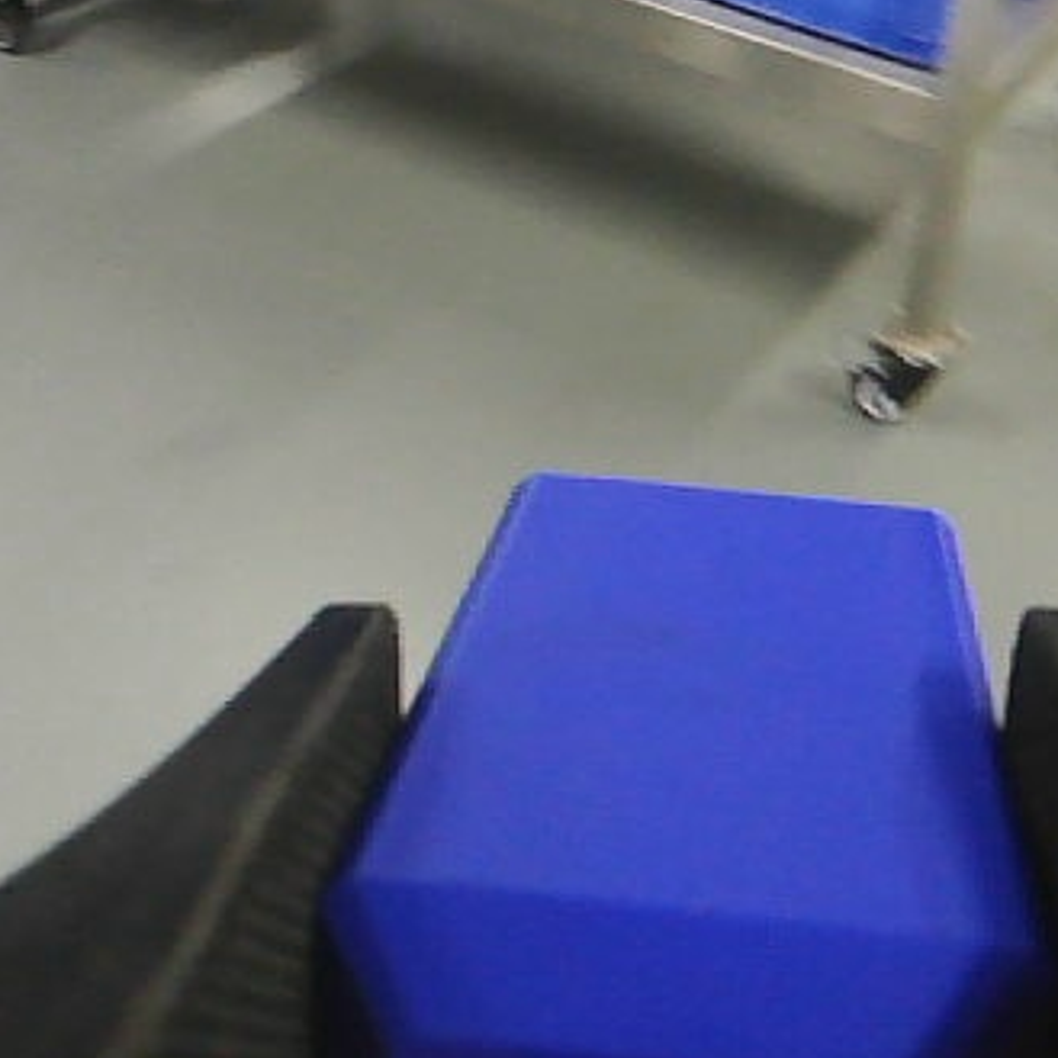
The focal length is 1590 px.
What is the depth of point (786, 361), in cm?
180.7
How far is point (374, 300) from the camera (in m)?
1.842
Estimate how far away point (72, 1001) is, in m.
0.072
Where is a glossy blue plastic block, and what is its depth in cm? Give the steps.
Location: (683, 892)
Edge pixels: (377, 815), (1008, 815)
Apparent size = 1008 - 377 = 631 px
Physical size: about 4.3 cm
Depth = focal length * physical size / apparent size = 1590 * 4.3 / 631 = 10.8 cm
